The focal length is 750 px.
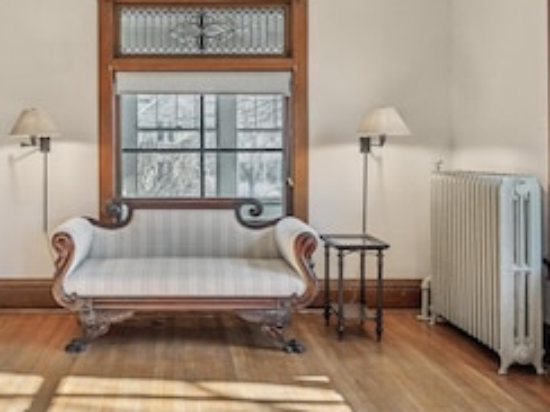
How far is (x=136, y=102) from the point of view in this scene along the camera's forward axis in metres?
5.50

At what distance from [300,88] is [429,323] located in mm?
1879

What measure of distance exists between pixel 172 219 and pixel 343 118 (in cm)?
148

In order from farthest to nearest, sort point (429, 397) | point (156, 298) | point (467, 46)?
point (467, 46) → point (156, 298) → point (429, 397)

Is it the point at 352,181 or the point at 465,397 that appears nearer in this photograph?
the point at 465,397

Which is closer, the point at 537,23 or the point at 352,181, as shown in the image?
the point at 537,23

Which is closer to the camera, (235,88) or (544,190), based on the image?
(544,190)

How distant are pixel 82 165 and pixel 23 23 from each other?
1136 mm

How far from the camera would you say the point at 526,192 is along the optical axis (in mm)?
4315

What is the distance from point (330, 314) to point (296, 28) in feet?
6.85

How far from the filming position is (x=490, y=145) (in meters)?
5.10

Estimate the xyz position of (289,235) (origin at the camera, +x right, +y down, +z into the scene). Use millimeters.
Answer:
(72, 179, 4824)

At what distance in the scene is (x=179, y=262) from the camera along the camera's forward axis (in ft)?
16.3

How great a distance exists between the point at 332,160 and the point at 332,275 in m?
0.86

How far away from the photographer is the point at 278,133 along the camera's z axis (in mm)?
5659

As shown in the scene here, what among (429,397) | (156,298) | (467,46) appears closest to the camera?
(429,397)

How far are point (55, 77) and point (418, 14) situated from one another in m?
2.72

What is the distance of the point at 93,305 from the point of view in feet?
14.8

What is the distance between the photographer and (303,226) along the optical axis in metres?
4.84

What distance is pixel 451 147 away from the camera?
5.71 meters

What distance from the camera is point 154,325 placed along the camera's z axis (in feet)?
16.9

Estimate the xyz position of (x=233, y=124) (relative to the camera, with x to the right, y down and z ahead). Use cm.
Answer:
(-33, -62, 561)

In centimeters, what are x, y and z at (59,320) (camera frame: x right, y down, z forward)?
(-154, 82, 521)
